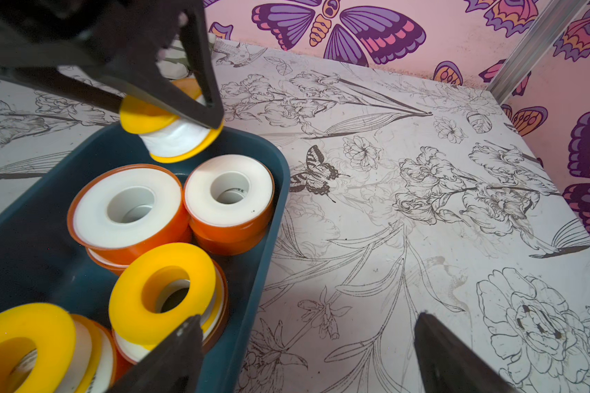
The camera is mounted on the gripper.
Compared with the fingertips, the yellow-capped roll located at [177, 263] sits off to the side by 8.8 centimetres left.
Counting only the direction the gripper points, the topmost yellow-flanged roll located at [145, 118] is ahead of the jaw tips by 8.0 centimetres.
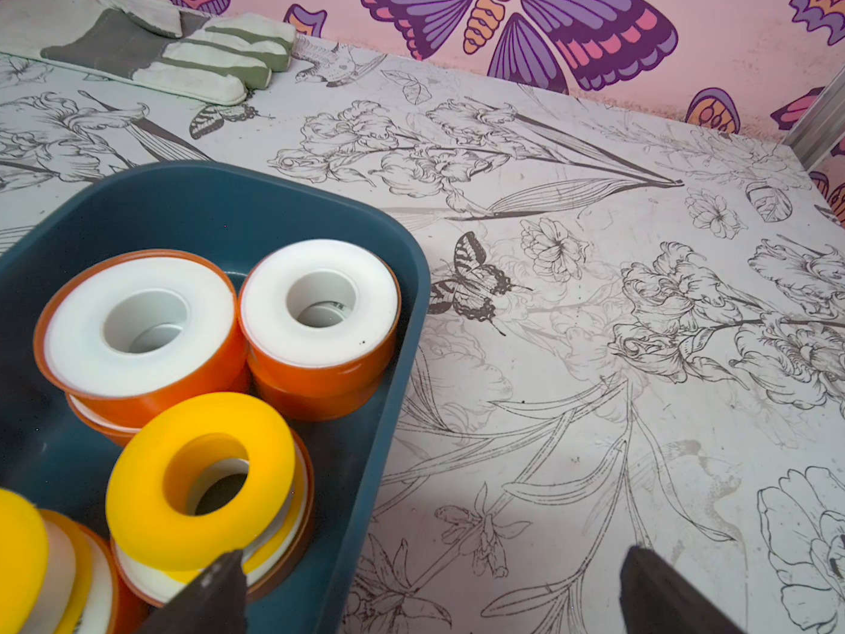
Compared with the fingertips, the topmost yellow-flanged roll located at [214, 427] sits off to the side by 8.3 centimetres left.
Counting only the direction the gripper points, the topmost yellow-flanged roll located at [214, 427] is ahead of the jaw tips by 5.8 centimetres.
